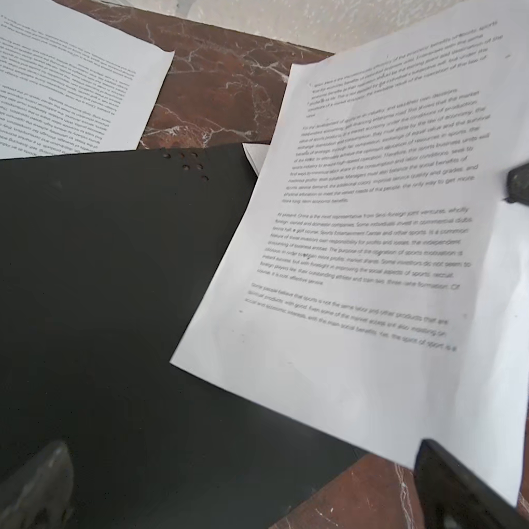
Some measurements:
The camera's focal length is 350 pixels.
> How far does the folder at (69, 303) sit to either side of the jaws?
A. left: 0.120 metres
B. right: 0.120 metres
A. left: 0.120 metres
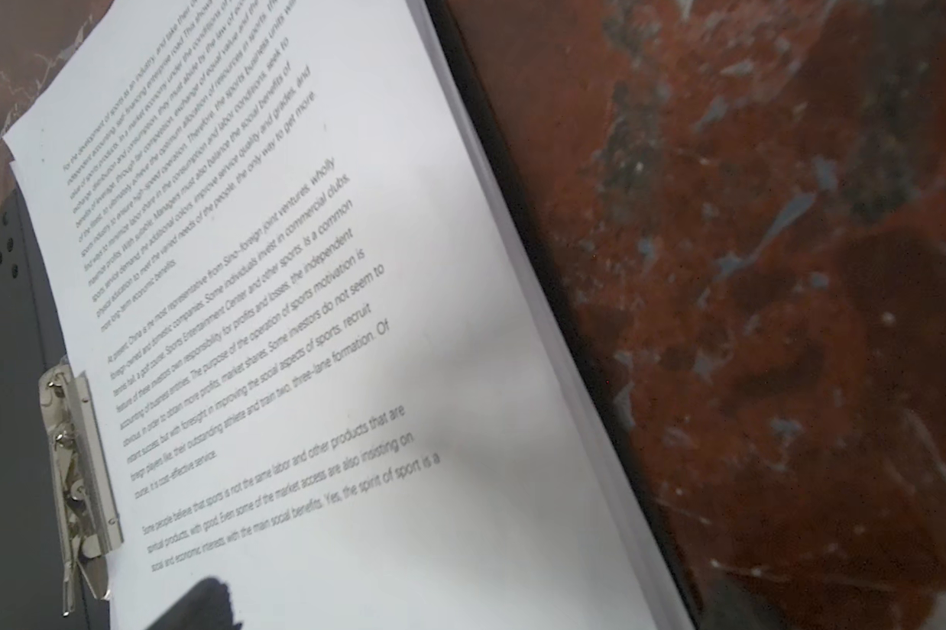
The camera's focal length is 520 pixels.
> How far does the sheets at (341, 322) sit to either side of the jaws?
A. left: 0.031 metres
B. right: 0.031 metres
A. left: 0.031 metres
